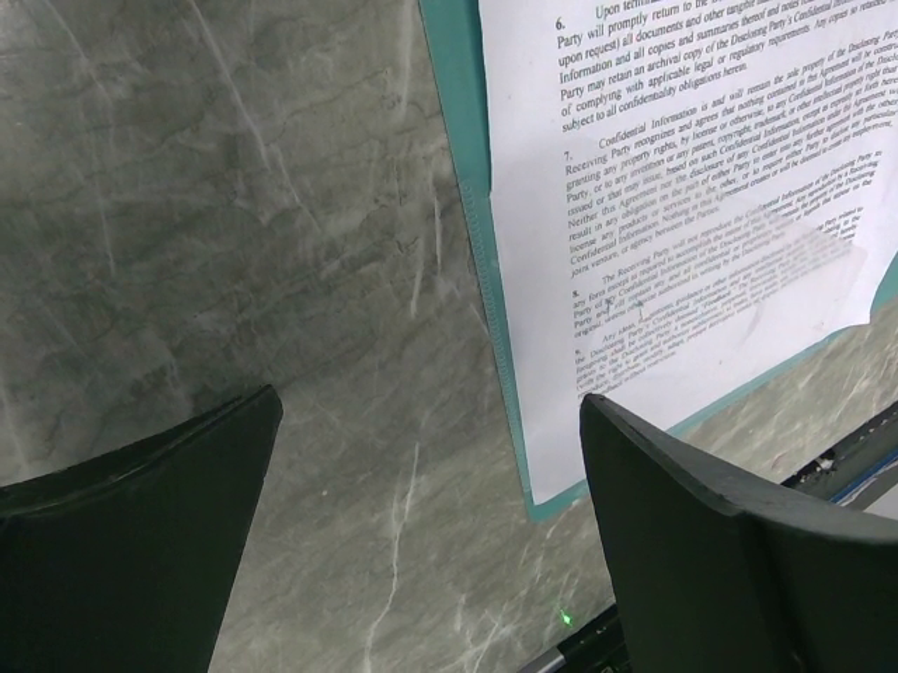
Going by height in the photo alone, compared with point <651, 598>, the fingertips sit higher.
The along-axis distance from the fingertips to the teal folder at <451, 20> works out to 2.3 inches.
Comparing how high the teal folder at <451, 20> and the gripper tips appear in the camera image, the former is higher.
